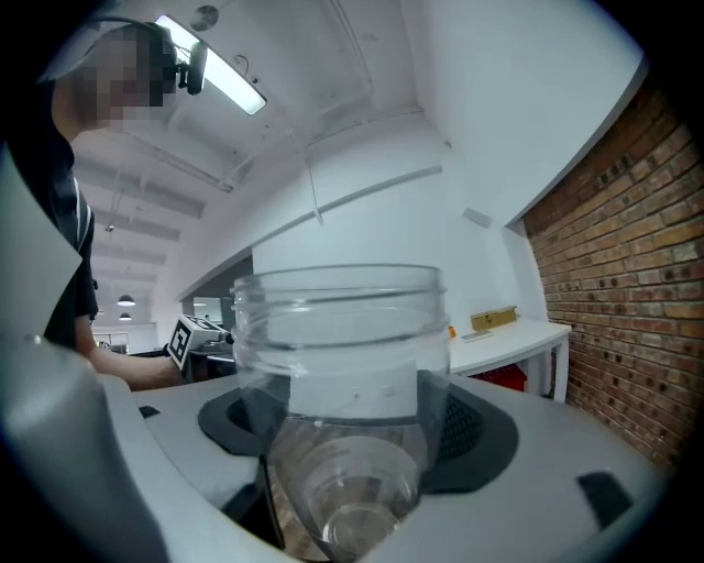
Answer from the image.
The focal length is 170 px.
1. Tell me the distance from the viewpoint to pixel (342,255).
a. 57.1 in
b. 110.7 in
a
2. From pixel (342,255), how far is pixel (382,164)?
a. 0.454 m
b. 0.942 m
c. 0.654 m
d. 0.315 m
b
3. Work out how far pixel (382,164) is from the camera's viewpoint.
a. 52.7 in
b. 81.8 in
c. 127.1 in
a
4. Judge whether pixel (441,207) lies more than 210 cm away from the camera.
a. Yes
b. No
b
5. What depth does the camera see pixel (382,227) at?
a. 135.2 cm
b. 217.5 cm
a
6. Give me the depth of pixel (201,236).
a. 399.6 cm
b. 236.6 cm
b
